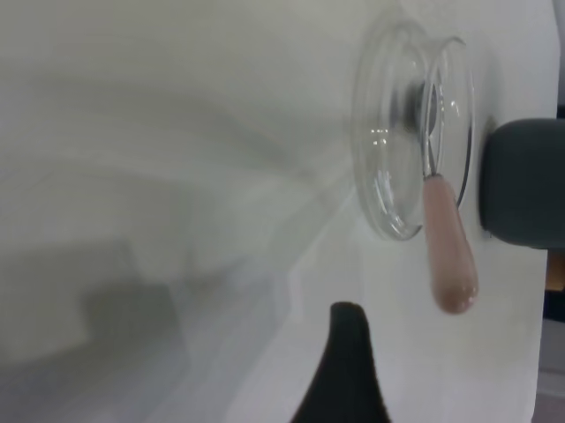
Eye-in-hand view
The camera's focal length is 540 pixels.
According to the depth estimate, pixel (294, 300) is 16.8 cm from the camera.
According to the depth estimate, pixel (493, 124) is 41.7 cm from the camera.
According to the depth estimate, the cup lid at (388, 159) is 22.9 cm from the camera.
